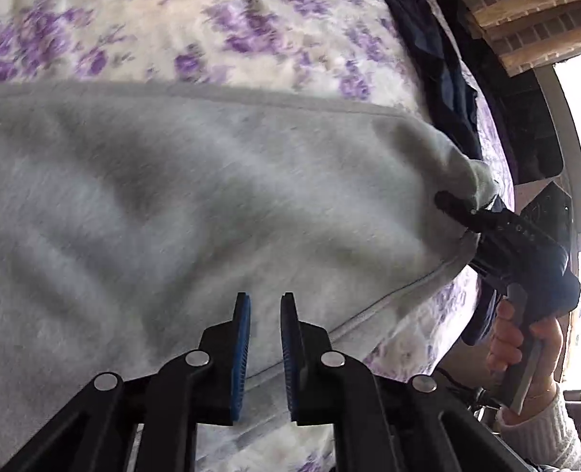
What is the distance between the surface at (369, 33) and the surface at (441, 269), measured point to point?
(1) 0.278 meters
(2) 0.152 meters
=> 1
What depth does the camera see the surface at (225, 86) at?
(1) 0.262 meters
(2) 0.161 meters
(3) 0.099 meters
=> 2
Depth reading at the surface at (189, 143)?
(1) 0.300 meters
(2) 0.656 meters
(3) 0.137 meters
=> 3
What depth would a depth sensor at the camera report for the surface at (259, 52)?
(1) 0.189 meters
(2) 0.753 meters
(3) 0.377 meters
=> 1
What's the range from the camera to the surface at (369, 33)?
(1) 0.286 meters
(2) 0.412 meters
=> 1
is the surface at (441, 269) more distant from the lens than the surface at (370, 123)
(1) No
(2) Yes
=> 2
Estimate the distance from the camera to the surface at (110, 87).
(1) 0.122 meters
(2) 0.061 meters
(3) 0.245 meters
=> 1
